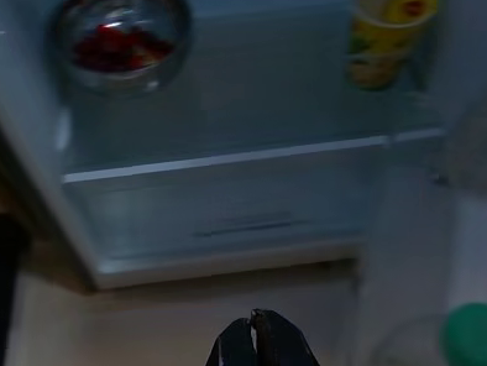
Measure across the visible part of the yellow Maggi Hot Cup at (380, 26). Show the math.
Actual size ≈ 7.4 cm
Edge pixels: (352, 9), (412, 46)
Size in pixels = sqrt((412 - 352)^2 + (46 - 9)^2) = 70 px
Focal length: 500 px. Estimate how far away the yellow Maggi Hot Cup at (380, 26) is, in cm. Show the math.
Depth = focal length * actual size / size in pixels = 500 * 7.4 / 70 = 52.9 cm
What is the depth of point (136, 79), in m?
0.534
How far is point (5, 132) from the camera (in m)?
0.439
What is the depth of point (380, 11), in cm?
52.6
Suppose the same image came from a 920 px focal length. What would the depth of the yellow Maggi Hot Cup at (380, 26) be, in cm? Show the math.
Depth = focal length * actual size / size in pixels = 920 * 7.4 / 70 = 97.3 cm
